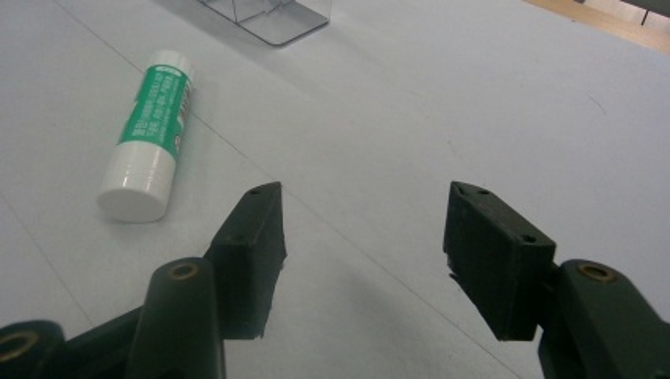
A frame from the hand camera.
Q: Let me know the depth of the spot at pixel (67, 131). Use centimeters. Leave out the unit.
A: 18.0
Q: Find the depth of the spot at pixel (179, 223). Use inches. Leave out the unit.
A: 6.0
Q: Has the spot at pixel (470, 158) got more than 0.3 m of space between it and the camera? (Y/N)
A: N
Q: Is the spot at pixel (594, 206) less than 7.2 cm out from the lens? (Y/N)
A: N
